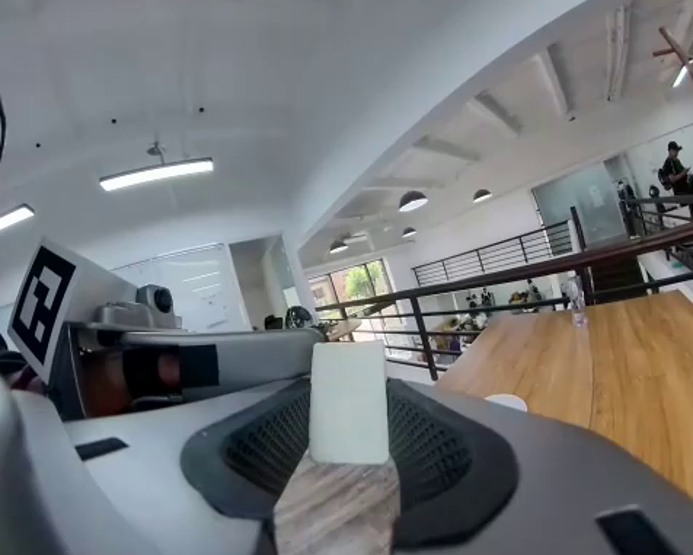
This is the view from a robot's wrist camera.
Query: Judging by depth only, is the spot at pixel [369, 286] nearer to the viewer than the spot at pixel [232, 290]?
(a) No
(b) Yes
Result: a
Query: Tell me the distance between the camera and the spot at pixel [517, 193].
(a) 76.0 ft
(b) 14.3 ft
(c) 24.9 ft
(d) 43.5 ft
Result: b
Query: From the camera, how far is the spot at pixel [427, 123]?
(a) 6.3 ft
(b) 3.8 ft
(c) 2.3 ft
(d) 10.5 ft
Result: b
